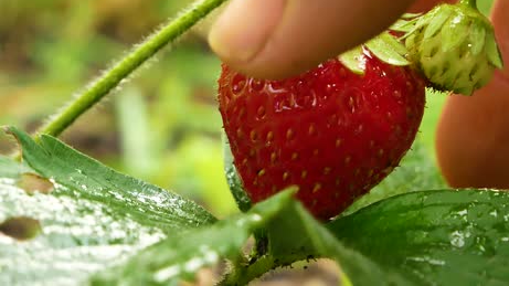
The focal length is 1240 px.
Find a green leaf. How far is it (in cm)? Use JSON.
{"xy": [109, 183], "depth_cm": 16.0}
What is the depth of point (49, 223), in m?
0.140
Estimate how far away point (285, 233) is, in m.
0.153
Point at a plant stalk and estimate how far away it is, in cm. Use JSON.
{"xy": [149, 48], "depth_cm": 18.2}
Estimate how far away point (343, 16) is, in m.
0.136
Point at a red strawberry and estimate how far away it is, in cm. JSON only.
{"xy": [320, 129], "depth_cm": 16.2}
